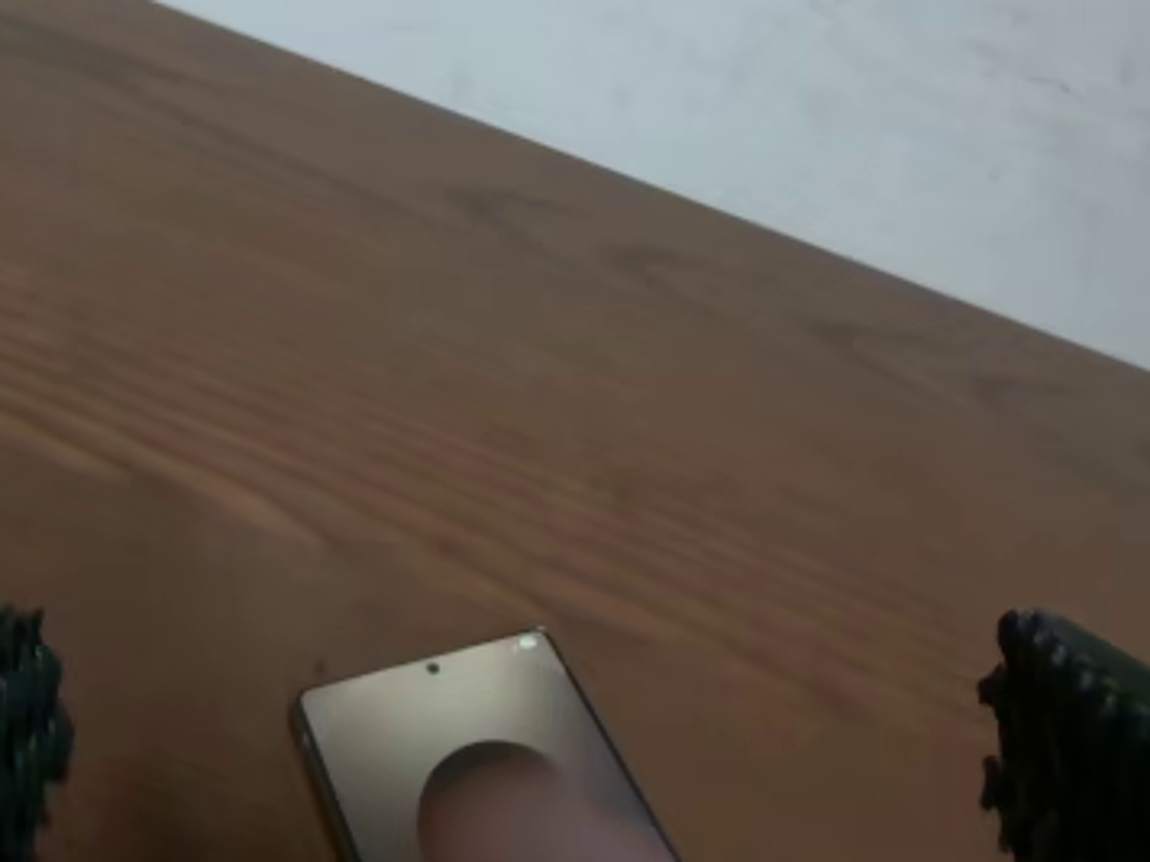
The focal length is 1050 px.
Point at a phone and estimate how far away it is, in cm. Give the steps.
Position in the image: (473, 782)
Edges: (329, 826), (614, 751)
Span in pixels = sqrt((614 - 329)^2 + (826 - 751)^2) = 295 px
Actual span ≈ 7.5 cm
Depth = focal length * actual span / span in pixels = 1050 * 7.5 / 295 = 26.7 cm
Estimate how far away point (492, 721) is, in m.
0.270
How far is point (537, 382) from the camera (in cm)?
41.7
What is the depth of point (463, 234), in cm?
49.5
